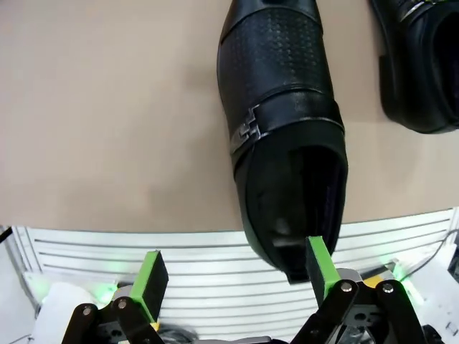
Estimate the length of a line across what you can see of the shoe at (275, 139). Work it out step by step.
True span ~ 7.8 cm
Edges: (230, 147), (343, 128)
Apparent span = sqrt((343 - 230)**2 + (147 - 128)**2) = 115 px
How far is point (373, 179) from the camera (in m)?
0.27
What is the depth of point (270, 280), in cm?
47.0
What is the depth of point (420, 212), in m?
0.29
